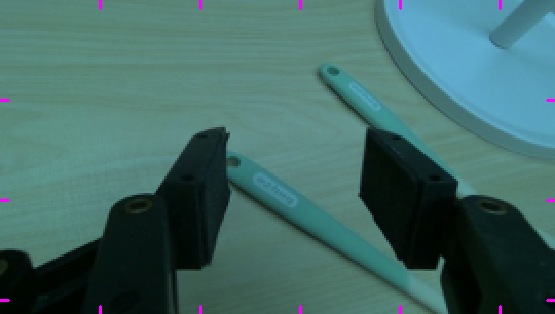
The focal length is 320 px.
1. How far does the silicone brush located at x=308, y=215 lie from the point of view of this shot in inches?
5.9
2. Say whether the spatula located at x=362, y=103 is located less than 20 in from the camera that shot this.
Yes
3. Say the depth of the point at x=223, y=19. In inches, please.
8.3
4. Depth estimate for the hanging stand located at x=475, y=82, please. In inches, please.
8.9
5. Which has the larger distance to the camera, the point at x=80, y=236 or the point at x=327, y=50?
point at x=327, y=50
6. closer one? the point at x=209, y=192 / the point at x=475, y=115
point at x=209, y=192
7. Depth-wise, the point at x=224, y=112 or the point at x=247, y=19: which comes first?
point at x=224, y=112
